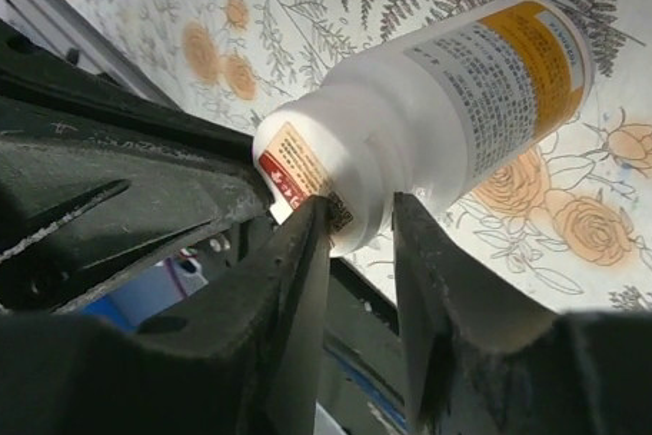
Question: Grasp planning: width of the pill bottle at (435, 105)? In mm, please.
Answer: 46 millimeters

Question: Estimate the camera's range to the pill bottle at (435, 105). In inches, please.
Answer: 6.0 inches

